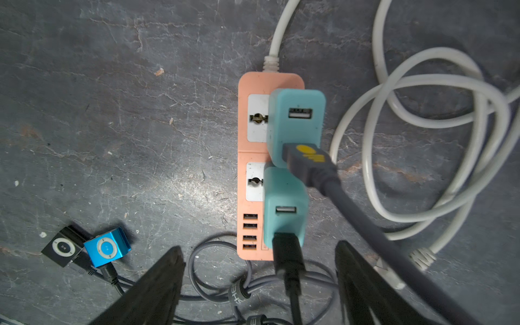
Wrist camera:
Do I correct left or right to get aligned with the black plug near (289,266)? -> right
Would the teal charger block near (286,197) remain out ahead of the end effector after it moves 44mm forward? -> no
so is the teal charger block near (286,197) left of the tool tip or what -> no
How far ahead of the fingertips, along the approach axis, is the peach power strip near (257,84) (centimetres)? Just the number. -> 7.8
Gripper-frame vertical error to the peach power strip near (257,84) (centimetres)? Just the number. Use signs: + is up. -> 7.3
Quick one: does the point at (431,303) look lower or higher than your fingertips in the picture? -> lower
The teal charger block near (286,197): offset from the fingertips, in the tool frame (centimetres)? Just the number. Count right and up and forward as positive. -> [1.7, 2.1, 2.3]
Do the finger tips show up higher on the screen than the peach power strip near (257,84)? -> no
